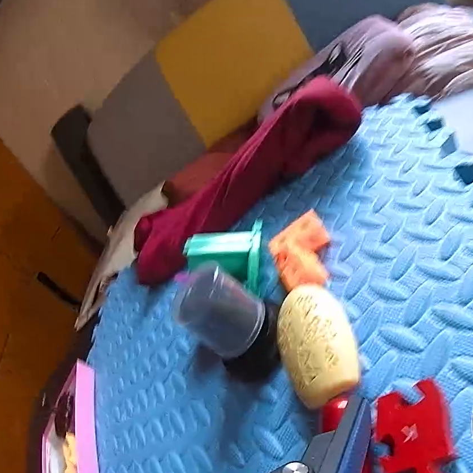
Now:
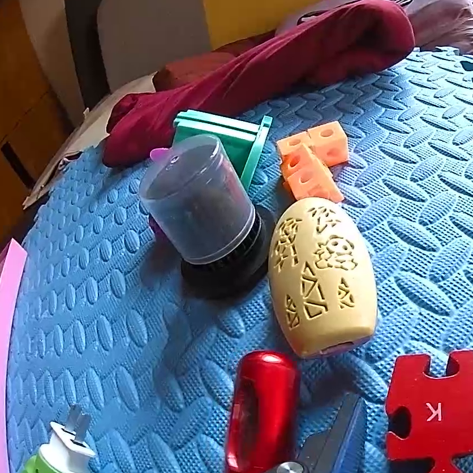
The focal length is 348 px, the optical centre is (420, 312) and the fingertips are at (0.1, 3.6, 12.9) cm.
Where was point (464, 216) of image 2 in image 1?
[426, 261]
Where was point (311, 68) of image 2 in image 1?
[282, 166]
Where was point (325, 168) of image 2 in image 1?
[309, 255]
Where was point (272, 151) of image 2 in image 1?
[268, 250]
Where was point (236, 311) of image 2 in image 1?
[269, 385]
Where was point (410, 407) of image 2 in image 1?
[392, 433]
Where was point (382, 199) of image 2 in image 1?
[361, 267]
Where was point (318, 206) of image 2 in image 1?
[303, 294]
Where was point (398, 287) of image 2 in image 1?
[381, 339]
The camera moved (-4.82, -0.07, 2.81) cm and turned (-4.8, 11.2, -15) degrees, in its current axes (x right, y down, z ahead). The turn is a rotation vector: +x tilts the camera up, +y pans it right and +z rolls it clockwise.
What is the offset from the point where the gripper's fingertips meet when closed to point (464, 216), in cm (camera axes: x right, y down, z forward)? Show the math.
Same point in image 1: (426, 261)
Lens distortion: small
Corrected for the turn = (426, 261) rotated by (4.8, -11.2, 15) degrees = (375, 225)
Disparity in x = 375 - 464 = -89 px
Pixels from centre = 375 - 420 = -45 px
Depth = (focal length × move right - pixels from centre × move ahead) / disparity = (348 × (-4.82) - (-45) × 2.81) / (-89) = (-1677.36 - (-126.45)) / (-89) = -1550.91 / (-89) = 17.4 cm
Right of the camera ≈ 2.2 cm
Down from the camera ≈ -5.0 cm
Offset = (right, down, depth) - fingertips = (2.2, -5.0, 17.4) - (0.1, 3.6, 12.9) = (2.1, -8.6, 4.5) cm
Between the fingers? no
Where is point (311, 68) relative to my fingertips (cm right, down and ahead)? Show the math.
Same point in image 1: (282, 166)
Lens distortion: too large to triangulate
Estimated depth ≈ 22.3 cm
Right of the camera ≈ -8.9 cm
Down from the camera ≈ -19.9 cm
Offset = (right, down, depth) - fingertips = (-8.9, -19.9, 22.3) - (0.1, 3.6, 12.9) = (-9.0, -23.5, 9.4) cm
Between the fingers? no
